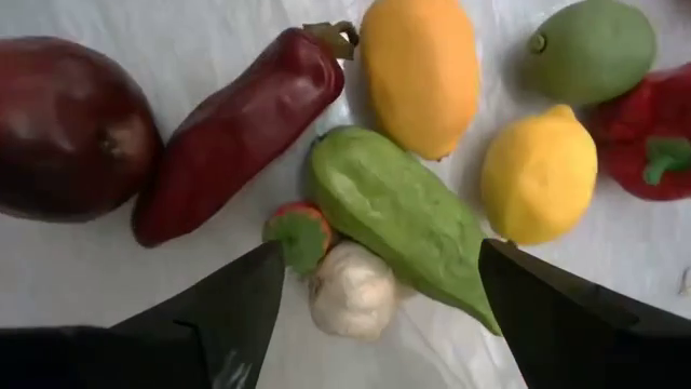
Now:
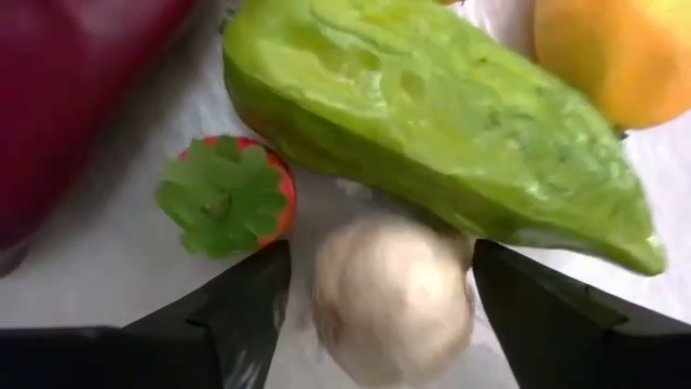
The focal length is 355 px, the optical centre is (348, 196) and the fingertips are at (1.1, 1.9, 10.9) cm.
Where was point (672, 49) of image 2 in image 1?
[535, 213]
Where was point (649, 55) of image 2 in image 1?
[525, 213]
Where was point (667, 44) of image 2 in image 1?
[532, 211]
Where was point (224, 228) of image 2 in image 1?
[292, 247]
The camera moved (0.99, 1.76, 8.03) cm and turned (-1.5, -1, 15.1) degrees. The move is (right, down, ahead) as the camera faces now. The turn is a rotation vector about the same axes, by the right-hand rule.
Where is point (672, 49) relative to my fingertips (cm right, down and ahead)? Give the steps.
Match in image 1: (535, 213)
Lens distortion: small
Corrected for the turn = (535, 213) rotated by (1.5, 1, -15.1) degrees = (540, 153)
Disparity in x = 540 - 672 = -132 px
Pixels from centre = 540 - 348 = 192 px
Depth = (focal length * move right - pixels from centre * move ahead) / disparity = (355 * 0.99 - 192 * 8.03) / (-132) = (351.45 - 1541.76) / (-132) = -1190.31 / (-132) = 9.0 cm
Right of the camera = (x - centre x) * depth / focal length = (672 - 348) * 9.0 / 355 = 8.2 cm
Down from the camera = (y - centre y) * depth / focal length = (49 - 196) * 9.0 / 355 = -3.7 cm
Offset = (right, down, depth) - fingertips = (8.2, -3.7, 9.0) - (1.1, 1.9, 10.9) = (7.1, -5.6, -1.9) cm
Would closing now pinch that exact spot? no
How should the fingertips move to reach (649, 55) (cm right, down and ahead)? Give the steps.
Match in image 1: (525, 213)
Lens distortion: small
Corrected for the turn = (525, 213) rotated by (1.5, 1, -15.1) degrees = (530, 156)
Disparity in x = 530 - 649 = -119 px
Pixels from centre = 530 - 348 = 182 px
Depth = (focal length * move right - pixels from centre * move ahead) / disparity = (355 * 0.99 - 182 * 8.03) / (-119) = (351.45 - 1461.46) / (-119) = -1110.01 / (-119) = 9.3 cm
Right of the camera = (x - centre x) * depth / focal length = (649 - 348) * 9.3 / 355 = 7.9 cm
Down from the camera = (y - centre y) * depth / focal length = (55 - 196) * 9.3 / 355 = -3.7 cm
Offset = (right, down, depth) - fingertips = (7.9, -3.7, 9.3) - (1.1, 1.9, 10.9) = (6.8, -5.6, -1.6) cm
Would closing now pinch that exact spot? no
